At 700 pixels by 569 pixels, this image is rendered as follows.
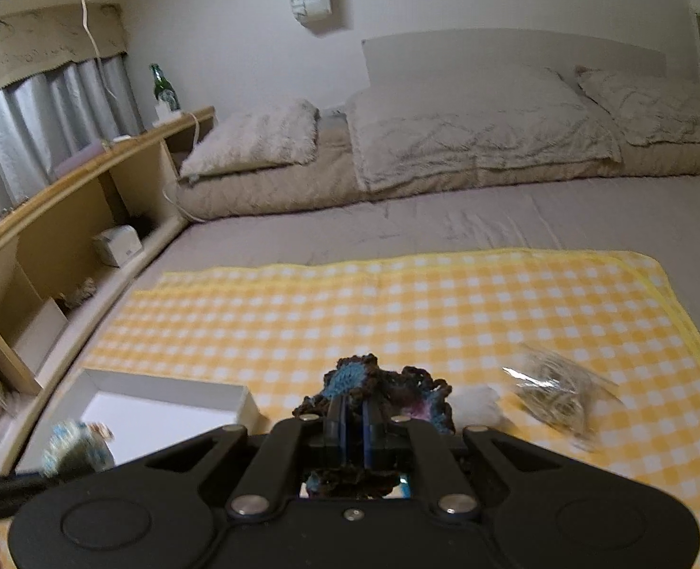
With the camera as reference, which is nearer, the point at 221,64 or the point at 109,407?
the point at 109,407

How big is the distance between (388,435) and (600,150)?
0.930 m

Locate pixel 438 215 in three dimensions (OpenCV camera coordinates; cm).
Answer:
(18.0, -14.4, 70.5)

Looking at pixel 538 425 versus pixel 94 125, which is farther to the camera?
pixel 94 125

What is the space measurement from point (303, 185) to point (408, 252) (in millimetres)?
376

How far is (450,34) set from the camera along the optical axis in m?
0.889

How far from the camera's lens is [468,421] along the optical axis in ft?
0.925

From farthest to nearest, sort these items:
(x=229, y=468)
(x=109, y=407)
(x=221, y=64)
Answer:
(x=221, y=64), (x=109, y=407), (x=229, y=468)

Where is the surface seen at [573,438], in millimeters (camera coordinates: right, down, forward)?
(214, 143, 265)

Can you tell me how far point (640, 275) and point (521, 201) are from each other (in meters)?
0.324

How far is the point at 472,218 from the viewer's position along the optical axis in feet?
2.166

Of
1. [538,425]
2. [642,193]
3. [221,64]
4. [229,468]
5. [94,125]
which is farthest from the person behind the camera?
[221,64]

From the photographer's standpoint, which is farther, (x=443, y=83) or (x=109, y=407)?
(x=443, y=83)

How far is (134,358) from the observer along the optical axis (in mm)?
509

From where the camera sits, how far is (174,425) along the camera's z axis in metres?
0.383

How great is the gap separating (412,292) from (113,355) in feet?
1.723

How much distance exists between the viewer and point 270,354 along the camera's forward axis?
47.7cm

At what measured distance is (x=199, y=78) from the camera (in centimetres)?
104.6

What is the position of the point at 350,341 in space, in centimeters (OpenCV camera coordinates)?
(0.1, 7.5, 46.3)

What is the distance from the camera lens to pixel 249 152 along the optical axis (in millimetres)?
863

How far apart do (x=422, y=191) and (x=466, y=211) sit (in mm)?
148

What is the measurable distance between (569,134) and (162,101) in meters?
1.228

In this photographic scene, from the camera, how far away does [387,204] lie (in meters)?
0.807
